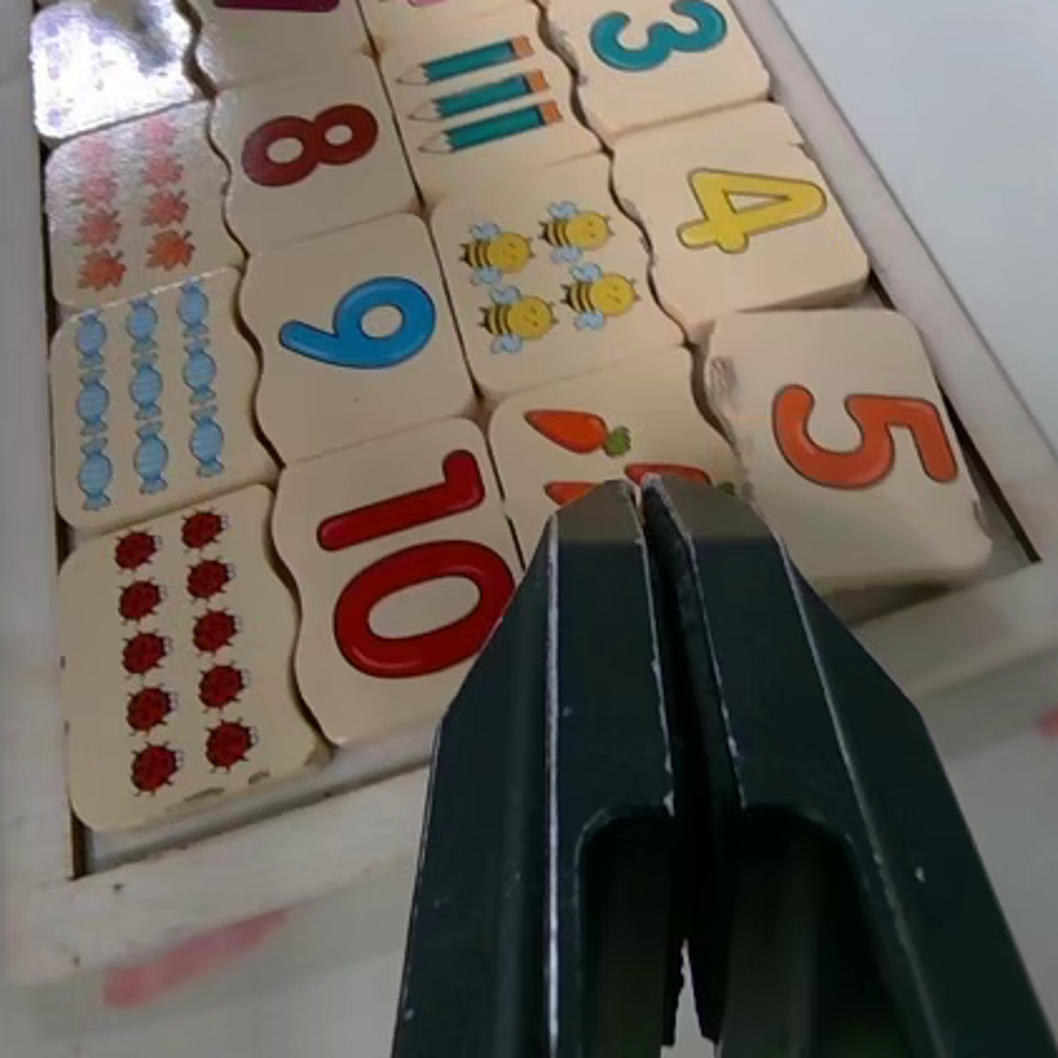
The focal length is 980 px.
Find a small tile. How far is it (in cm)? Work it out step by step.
Location: (154, 373)
Edges: (54, 421), (254, 382)
Size in pixels = √((254 − 54)² + (421 − 382)²) = 204 px
Physical size ≈ 2.8 cm
Depth = focal length × physical size / size in pixels = 980 × 2.8 / 204 = 13.5 cm
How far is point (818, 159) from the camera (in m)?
0.144
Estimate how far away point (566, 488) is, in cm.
12.0
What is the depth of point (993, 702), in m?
0.107
